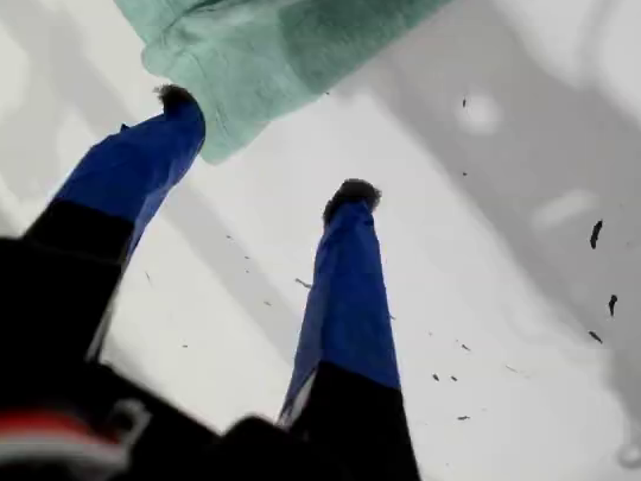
1. depth of the bare white table at column 520, row 248
Answer in a sentence.
The bare white table at column 520, row 248 lies at roughly 220 mm from the camera.
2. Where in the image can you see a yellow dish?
I can't spot any yellow dish.
